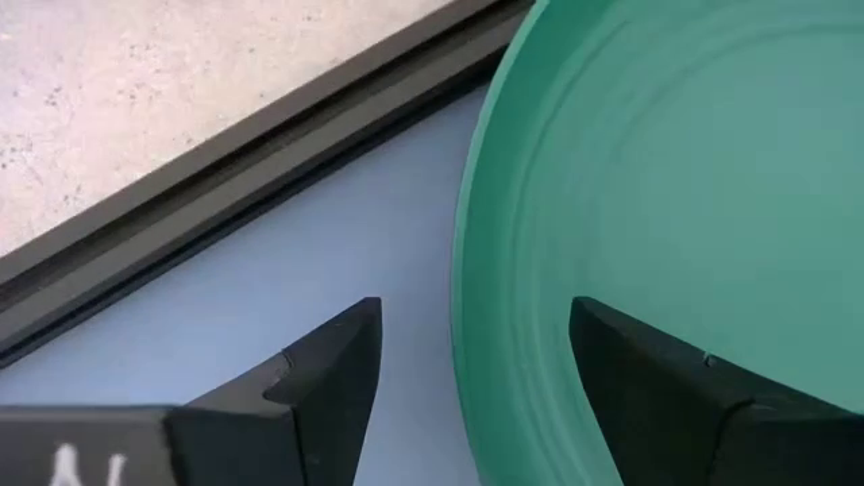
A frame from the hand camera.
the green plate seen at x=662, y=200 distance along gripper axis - 29 millimetres.
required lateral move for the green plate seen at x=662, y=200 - Right.
